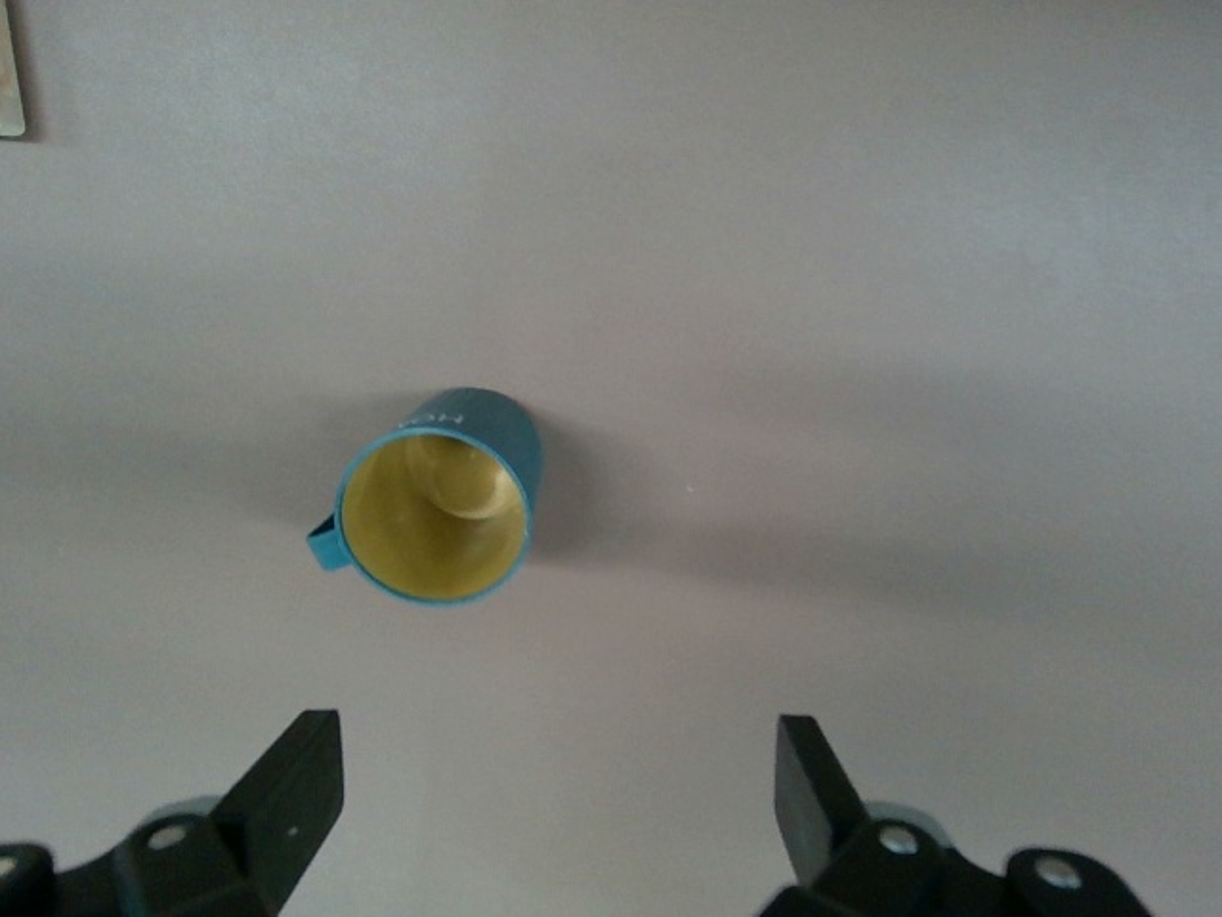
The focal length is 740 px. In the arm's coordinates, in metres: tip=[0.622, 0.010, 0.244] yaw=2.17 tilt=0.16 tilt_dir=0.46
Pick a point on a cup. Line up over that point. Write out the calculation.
Cup: pixel (434, 501)
Spot straight below the gripper: (601, 447)
Offset right in the picture: about -0.093 m
Offset up in the picture: about -0.030 m
Picture right, in the arm's axes = (cos(yaw), sin(yaw)) = (cos(2.17), sin(2.17)) = (-0.564, 0.826)
Picture up, in the arm's axes = (-sin(yaw), cos(yaw)) = (-0.826, -0.564)
Move = offset right * picture right + offset up * picture up = -0.093 * (-0.564, 0.826) + (-0.030) * (-0.826, -0.564) = (0.077, -0.060) m
Goal = tip + move = (0.622, 0.010) + (0.077, -0.060) = (0.699, -0.050) m
Distance to move = sqrt(0.077^2 + (-0.060)^2) = 0.098 m
Lined up before moving (within 0.02 m)? 0.098 >= 0.02, so no
